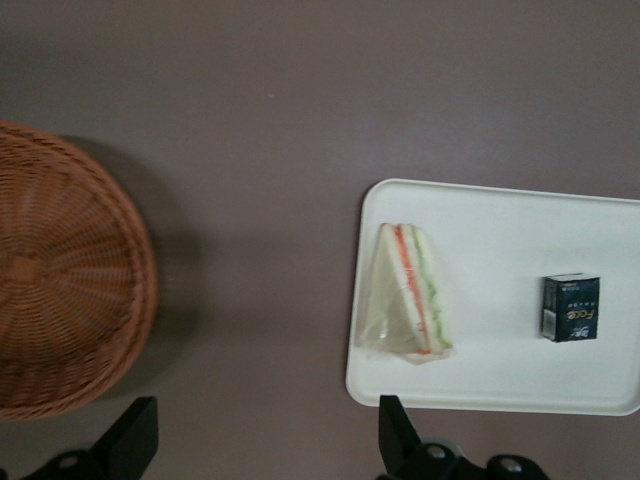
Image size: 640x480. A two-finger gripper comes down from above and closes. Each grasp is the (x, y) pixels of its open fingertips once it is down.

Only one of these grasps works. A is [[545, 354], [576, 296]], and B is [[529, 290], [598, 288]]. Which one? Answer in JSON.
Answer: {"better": "B", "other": "finger_hits_object"}

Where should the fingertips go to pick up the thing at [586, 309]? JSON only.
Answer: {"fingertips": [[542, 339], [559, 267]]}

